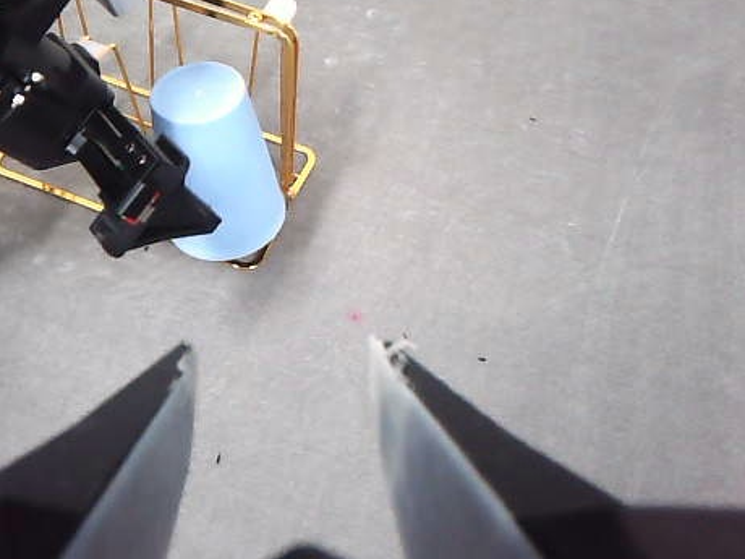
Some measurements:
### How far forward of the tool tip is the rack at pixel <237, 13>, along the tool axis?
approximately 32.4 cm

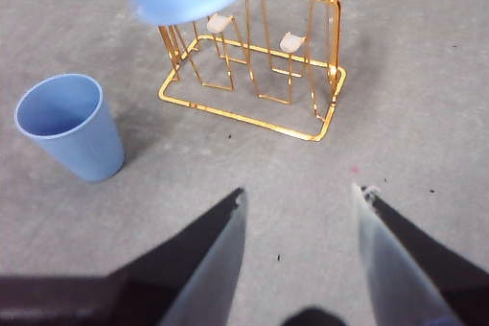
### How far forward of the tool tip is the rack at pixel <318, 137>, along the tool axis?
approximately 36.6 cm

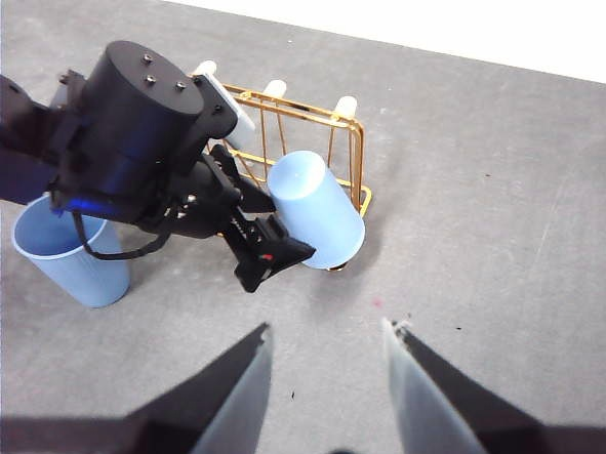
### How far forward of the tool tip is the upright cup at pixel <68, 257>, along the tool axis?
approximately 25.4 cm

